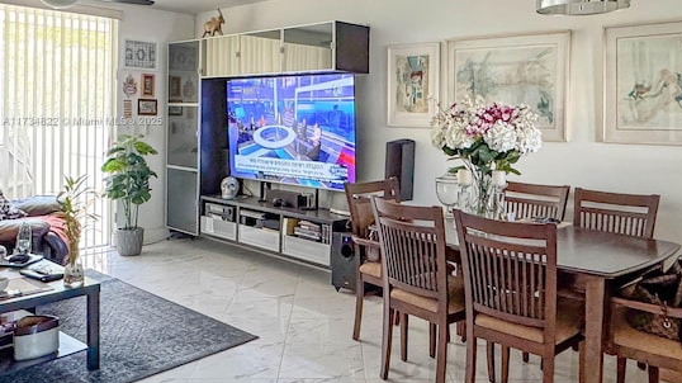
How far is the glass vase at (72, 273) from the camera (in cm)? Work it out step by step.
Opposite edges: (76, 261), (75, 287)
Real size ≈ 13.2 cm
Size in pixels = √((76 − 75)² + (287 − 261)²) = 26 px
Focal length ≈ 590 px
Depth = focal length × real size / size in pixels = 590 × 13.2 / 26 = 299.5 cm
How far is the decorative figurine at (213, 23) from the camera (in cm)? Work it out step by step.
Opposite edges: (220, 8), (220, 35)
Real size ≈ 26.0 cm
Size in pixels = 35 − 8 = 27 px
Depth = focal length × real size / size in pixels = 590 × 26.0 / 27 = 568.1 cm
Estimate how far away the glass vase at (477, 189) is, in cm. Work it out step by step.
Opposite edges: (475, 165), (479, 214)
Real size ≈ 24.9 cm
Size in pixels = √((479 − 475)² + (214 − 165)²) = 49 px
Depth = focal length × real size / size in pixels = 590 × 24.9 / 49 = 299.8 cm
